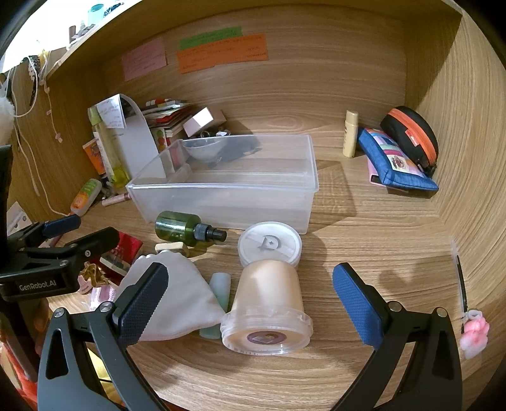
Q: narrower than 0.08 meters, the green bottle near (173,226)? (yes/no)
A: Yes.
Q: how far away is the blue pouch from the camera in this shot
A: 0.235 meters.
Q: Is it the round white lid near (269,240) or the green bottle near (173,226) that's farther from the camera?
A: The green bottle.
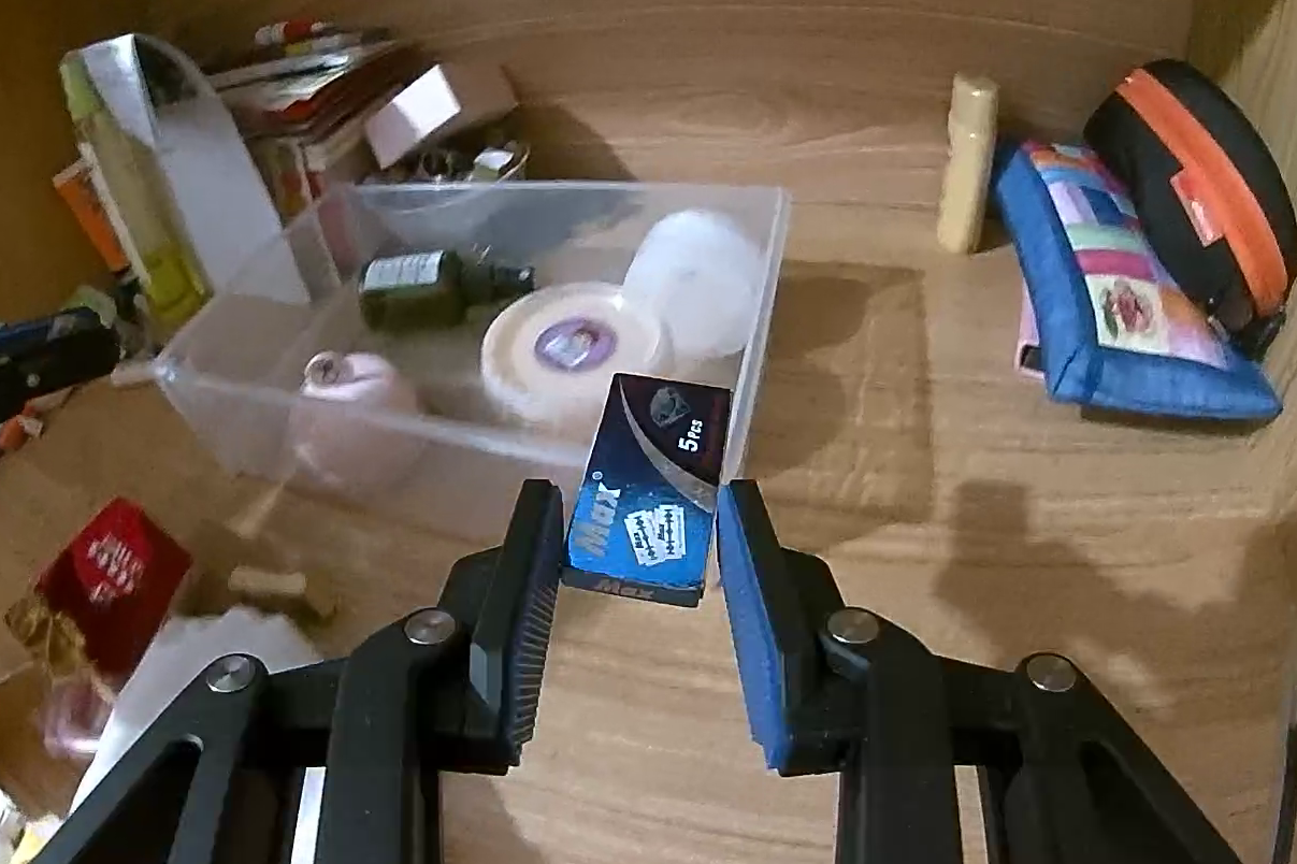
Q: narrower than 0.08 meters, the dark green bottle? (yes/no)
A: Yes.
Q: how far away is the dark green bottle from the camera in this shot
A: 0.328 meters.
